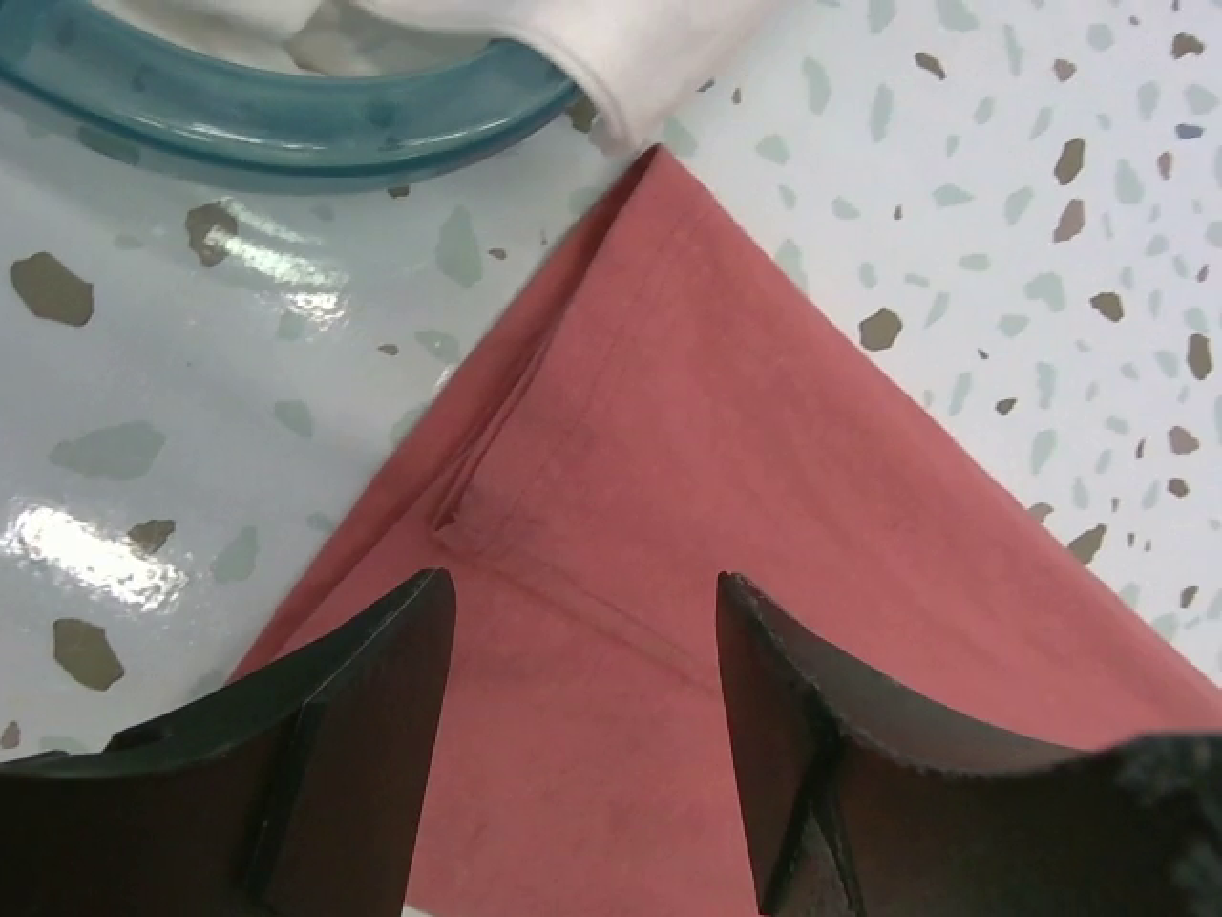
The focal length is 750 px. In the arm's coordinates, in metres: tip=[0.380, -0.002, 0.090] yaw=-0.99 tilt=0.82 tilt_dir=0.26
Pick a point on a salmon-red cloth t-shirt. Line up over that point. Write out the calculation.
Salmon-red cloth t-shirt: pixel (764, 459)
Spot straight below the gripper: (505, 527)
Error right in the image ≈ 0.089 m
Error up in the image ≈ 0.019 m
Image right, in the arm's axes = (cos(yaw), sin(yaw)) = (cos(-0.99), sin(-0.99)) = (0.549, -0.836)
Image up, in the arm's axes = (-sin(yaw), cos(yaw)) = (0.836, 0.549)
Move = error right × image right + error up × image up = 0.089 × (0.549, -0.836) + 0.019 × (0.836, 0.549) = (0.065, -0.064) m
New position = tip + move = (0.380, -0.002) + (0.065, -0.064) = (0.445, -0.066) m
Length of the move = √(0.065² + (-0.064)²) = 0.091 m
Lined up before the move (within 0.02 m)? 0.091 ≥ 0.02, so no
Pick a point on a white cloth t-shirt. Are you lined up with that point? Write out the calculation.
White cloth t-shirt: pixel (631, 48)
Spot straight below the gripper: (505, 527)
Error right in the image ≈ 0.008 m
Error up in the image ≈ 0.103 m
Image right, in the arm's axes = (cos(yaw), sin(yaw)) = (cos(-0.99), sin(-0.99)) = (0.549, -0.836)
Image up, in the arm's axes = (-sin(yaw), cos(yaw)) = (0.836, 0.549)
Move = error right × image right + error up × image up = 0.008 × (0.549, -0.836) + 0.103 × (0.836, 0.549) = (0.090, 0.050) m
New position = tip + move = (0.380, -0.002) + (0.090, 0.050) = (0.470, 0.048) m
Length of the move = √(0.090² + 0.050²) = 0.103 m
Lined up (within 0.02 m)? 0.103 ≥ 0.02, so no
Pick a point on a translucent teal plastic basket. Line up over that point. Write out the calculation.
Translucent teal plastic basket: pixel (249, 134)
Spot straight below the gripper: (505, 527)
Error right in the image ≈ -0.058 m
Error up in the image ≈ 0.081 m
Image right, in the arm's axes = (cos(yaw), sin(yaw)) = (cos(-0.99), sin(-0.99)) = (0.549, -0.836)
Image up, in the arm's axes = (-sin(yaw), cos(yaw)) = (0.836, 0.549)
Move = error right × image right + error up × image up = -0.058 × (0.549, -0.836) + 0.081 × (0.836, 0.549) = (0.036, 0.093) m
New position = tip + move = (0.380, -0.002) + (0.036, 0.093) = (0.416, 0.091) m
Length of the move = √(0.036² + 0.093²) = 0.100 m
Lined up before the move (within 0.02 m)? 0.100 ≥ 0.02, so no
